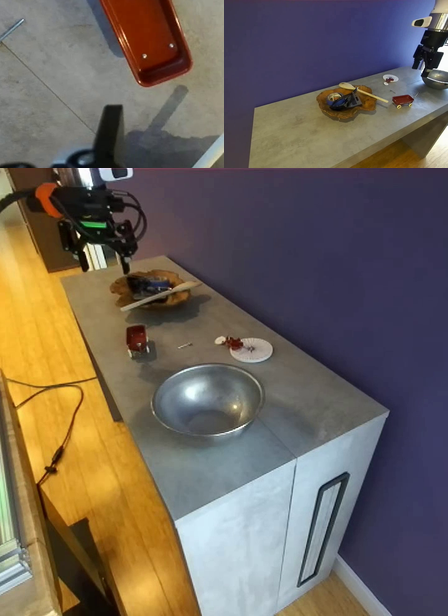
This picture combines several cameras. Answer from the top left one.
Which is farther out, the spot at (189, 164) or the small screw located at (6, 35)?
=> The spot at (189, 164)
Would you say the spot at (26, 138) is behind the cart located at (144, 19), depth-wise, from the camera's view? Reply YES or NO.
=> YES
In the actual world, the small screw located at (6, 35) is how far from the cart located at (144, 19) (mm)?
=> 121 mm
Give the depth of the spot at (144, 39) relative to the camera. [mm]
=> 345 mm
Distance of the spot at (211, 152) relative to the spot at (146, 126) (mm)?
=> 88 mm
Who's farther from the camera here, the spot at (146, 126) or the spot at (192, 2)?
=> The spot at (146, 126)
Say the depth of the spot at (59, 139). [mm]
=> 409 mm
